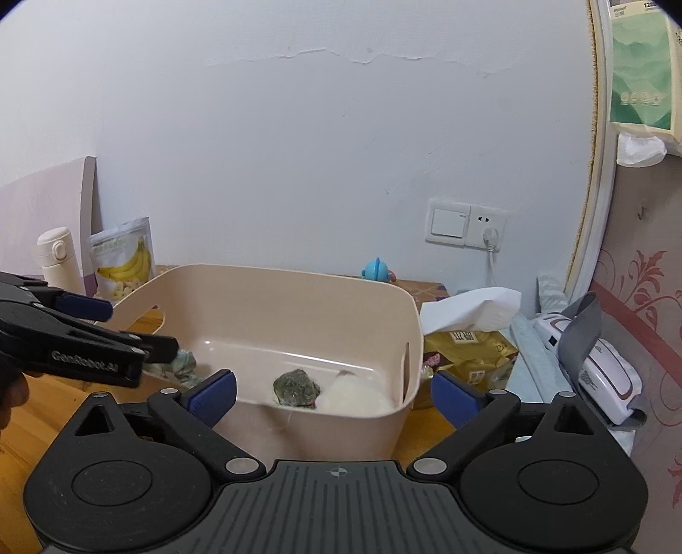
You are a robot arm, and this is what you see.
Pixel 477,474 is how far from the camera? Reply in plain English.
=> 5.2 cm or so.
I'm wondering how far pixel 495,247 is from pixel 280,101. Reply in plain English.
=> About 52.8 cm.
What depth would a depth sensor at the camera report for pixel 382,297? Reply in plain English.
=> 35.2 cm from the camera.
